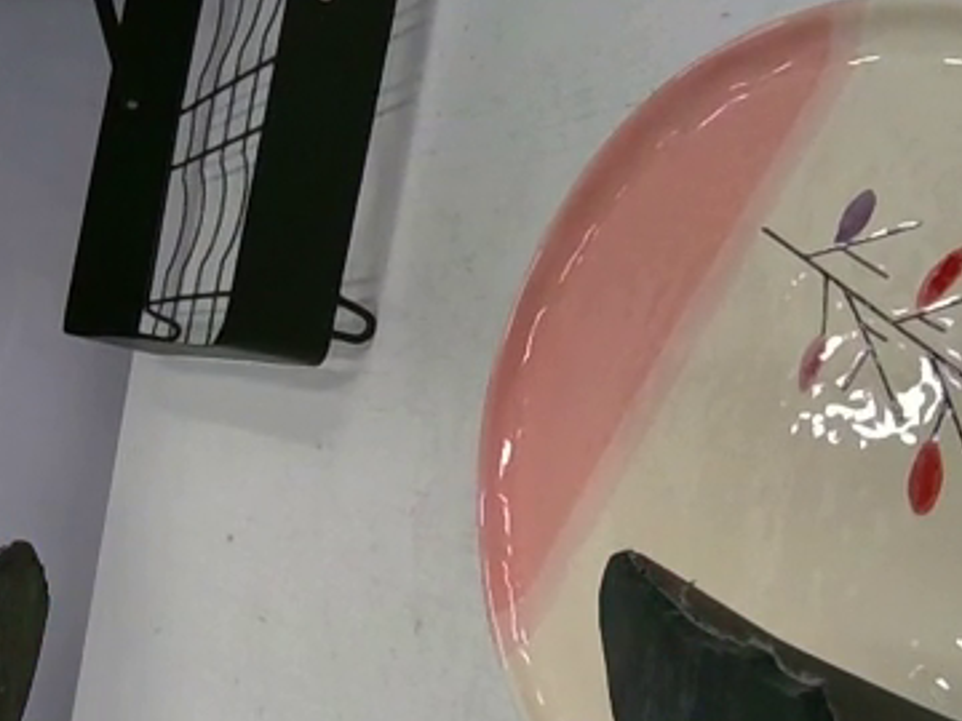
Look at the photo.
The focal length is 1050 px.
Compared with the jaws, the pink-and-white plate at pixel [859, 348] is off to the right.
